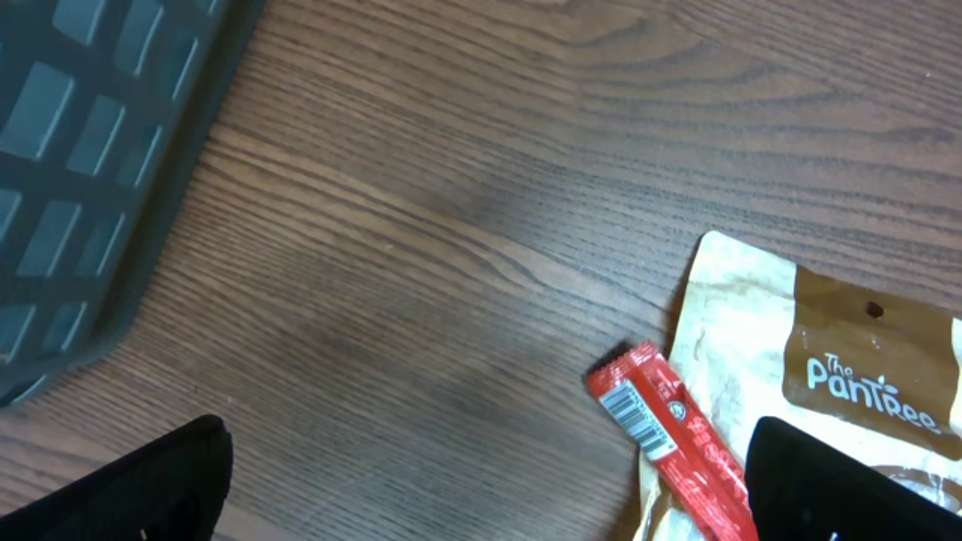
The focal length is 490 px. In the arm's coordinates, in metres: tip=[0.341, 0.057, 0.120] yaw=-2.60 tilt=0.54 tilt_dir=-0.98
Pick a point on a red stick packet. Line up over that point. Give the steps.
Red stick packet: pixel (636, 385)
Where the gripper would land: (488, 369)
Error right in the picture: about 0.062 m
Error up in the picture: about -0.005 m
Picture right, in the arm's axes = (cos(yaw), sin(yaw)) = (cos(-2.60), sin(-2.60)) = (-0.857, -0.516)
Picture up, in the arm's axes = (-sin(yaw), cos(yaw)) = (0.516, -0.857)
Move = error right * picture right + error up * picture up = 0.062 * (-0.857, -0.516) + (-0.005) * (0.516, -0.857) = (-0.056, -0.028) m
New position = tip + move = (0.341, 0.057) + (-0.056, -0.028) = (0.285, 0.029) m
Distance to move = sqrt((-0.056)^2 + (-0.028)^2) = 0.063 m
Lined up before the move (within 0.02 m)? 0.063 >= 0.02, so no
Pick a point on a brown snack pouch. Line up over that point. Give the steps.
Brown snack pouch: pixel (803, 347)
Where the gripper would land: (488, 369)
Error right in the picture: about 0.130 m
Error up in the picture: about 0.013 m
Picture right, in the arm's axes = (cos(yaw), sin(yaw)) = (cos(-2.60), sin(-2.60)) = (-0.857, -0.516)
Picture up, in the arm's axes = (-sin(yaw), cos(yaw)) = (0.516, -0.857)
Move = error right * picture right + error up * picture up = 0.130 * (-0.857, -0.516) + 0.013 * (0.516, -0.857) = (-0.105, -0.078) m
New position = tip + move = (0.341, 0.057) + (-0.105, -0.078) = (0.236, -0.021) m
Distance to move = sqrt((-0.105)^2 + (-0.078)^2) = 0.131 m
Lined up before the move (within 0.02 m)? 0.131 >= 0.02, so no
